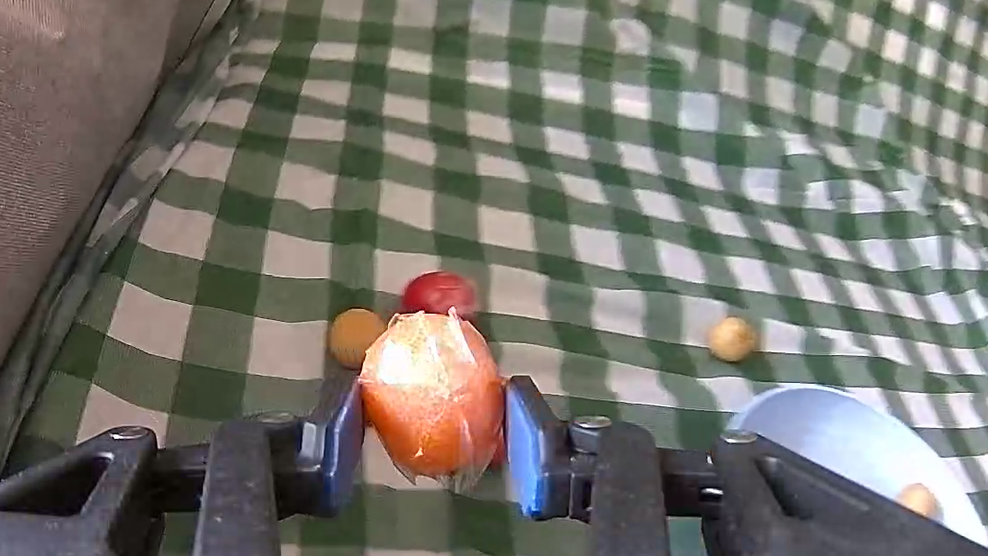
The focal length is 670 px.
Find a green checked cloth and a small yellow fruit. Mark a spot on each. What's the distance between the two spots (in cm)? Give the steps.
Green checked cloth: pixel (636, 20), depth ≈ 54.5 cm
Small yellow fruit: pixel (356, 321), depth ≈ 28.8 cm
Gap across the image ≈ 30.3 cm
Depth gap = 54.5 − 28.8 = 25.7 cm
Total distance = √(gap across the image² + depth gap²) = √(30.3² + 25.7²) = 39.7 cm
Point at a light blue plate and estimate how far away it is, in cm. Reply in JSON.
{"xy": [826, 426], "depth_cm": 31.7}
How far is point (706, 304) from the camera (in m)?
0.396
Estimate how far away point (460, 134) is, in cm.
47.3
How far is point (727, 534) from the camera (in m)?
0.072
